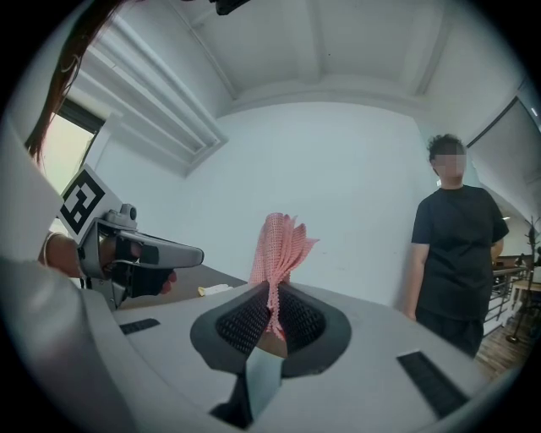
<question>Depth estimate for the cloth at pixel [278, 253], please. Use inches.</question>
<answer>about 4.6 inches</answer>
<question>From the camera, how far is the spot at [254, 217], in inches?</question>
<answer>about 40.3 inches</answer>
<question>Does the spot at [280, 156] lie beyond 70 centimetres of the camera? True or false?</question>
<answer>true</answer>
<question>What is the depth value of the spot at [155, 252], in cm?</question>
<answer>about 10.2 centimetres</answer>
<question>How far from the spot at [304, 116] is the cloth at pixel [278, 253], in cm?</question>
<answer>about 153.9 centimetres</answer>
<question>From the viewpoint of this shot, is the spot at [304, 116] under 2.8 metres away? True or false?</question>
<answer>true</answer>
